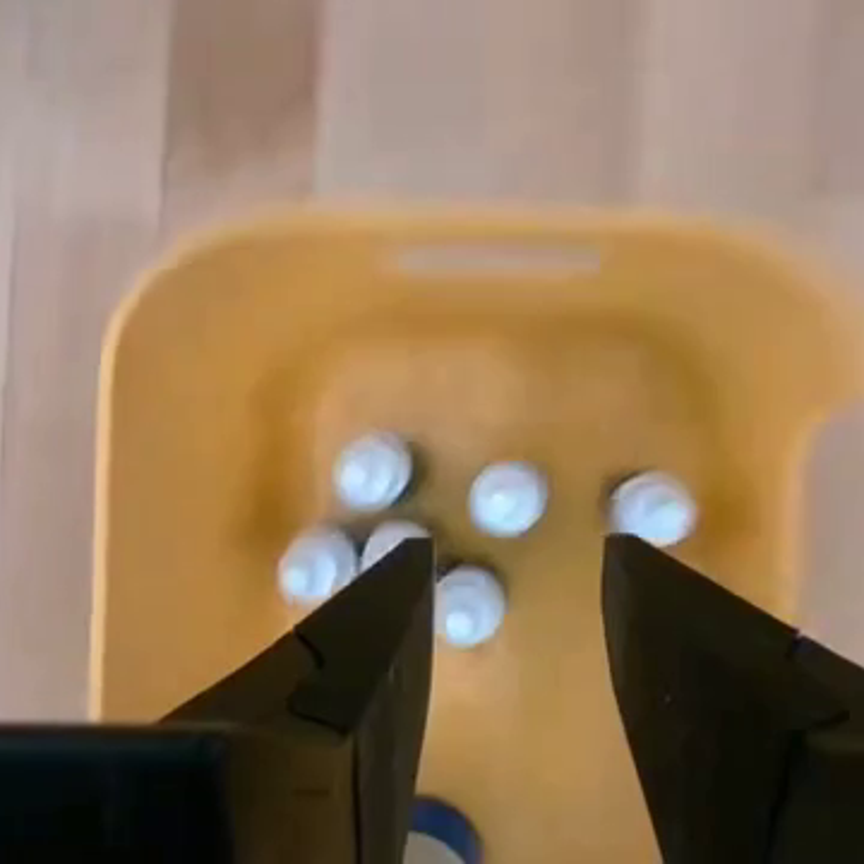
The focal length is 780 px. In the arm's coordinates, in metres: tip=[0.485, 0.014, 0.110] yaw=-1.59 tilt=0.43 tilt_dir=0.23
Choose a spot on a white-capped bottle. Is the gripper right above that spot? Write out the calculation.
White-capped bottle: at (651, 507)
Where the gripper would land: (537, 536)
Offset right in the image ≈ 0.027 m
Offset up in the image ≈ 0.009 m
Image right, in the arm's axes = (cos(yaw), sin(yaw)) = (cos(-1.59), sin(-1.59)) = (-0.019, -1.000)
Image up, in the arm's axes = (-sin(yaw), cos(yaw)) = (1.000, -0.019)
Move = offset right × image right + offset up × image up = 0.027 × (-0.019, -1.000) + 0.009 × (1.000, -0.019) = (0.008, -0.027) m
Goal = tip + move = (0.485, 0.014) + (0.008, -0.027) = (0.493, -0.013) m
Distance to move = √(0.008² + (-0.027)²) = 0.028 m
Lined up (within 0.02 m)? 0.028 ≥ 0.02, so no
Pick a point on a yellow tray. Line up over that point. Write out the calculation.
Yellow tray: at (603, 346)
Where the gripper would land: (537, 536)
Offset right in the image ≈ 0.019 m
Offset up in the image ≈ 0.052 m
Image right, in the arm's axes = (cos(yaw), sin(yaw)) = (cos(-1.59), sin(-1.59)) = (-0.019, -1.000)
Image up, in the arm's axes = (-sin(yaw), cos(yaw)) = (1.000, -0.019)
Move = offset right × image right + offset up × image up = 0.019 × (-0.019, -1.000) + 0.052 × (1.000, -0.019) = (0.052, -0.020) m
Goal = tip + move = (0.485, 0.014) + (0.052, -0.020) = (0.537, -0.006) m
Distance to move = √(0.052² + (-0.020)²) = 0.056 m
Already lined up (within 0.02 m)? 0.056 ≥ 0.02, so no
